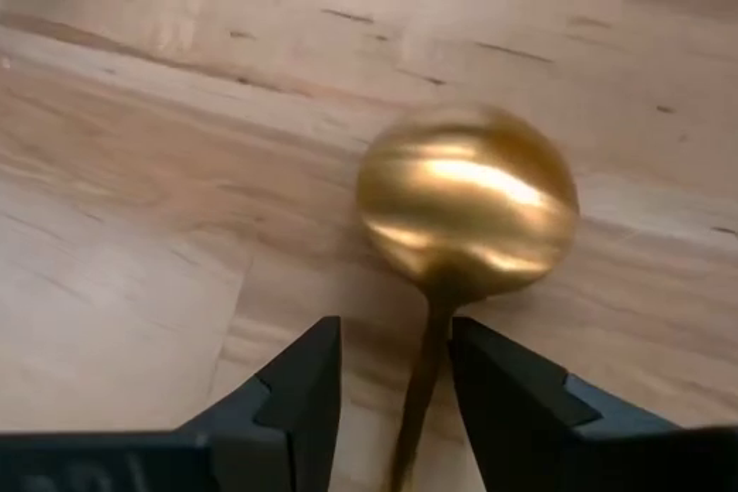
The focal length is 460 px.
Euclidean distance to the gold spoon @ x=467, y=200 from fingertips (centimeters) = 3.5
